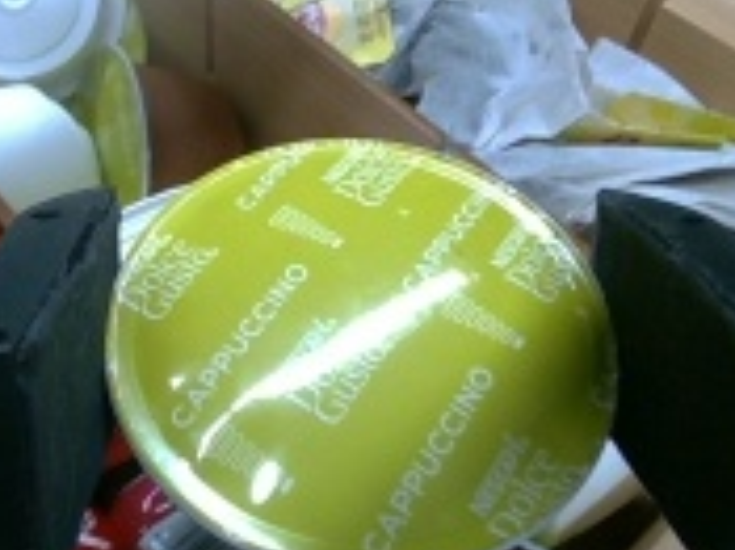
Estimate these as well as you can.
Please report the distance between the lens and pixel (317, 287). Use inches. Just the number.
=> 3.4
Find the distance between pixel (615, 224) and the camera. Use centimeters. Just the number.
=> 9.2
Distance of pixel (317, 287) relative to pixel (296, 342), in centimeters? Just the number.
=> 0.6
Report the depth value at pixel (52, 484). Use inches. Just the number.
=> 2.9
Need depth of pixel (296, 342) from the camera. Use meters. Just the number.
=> 0.083
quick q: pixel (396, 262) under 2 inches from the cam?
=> no
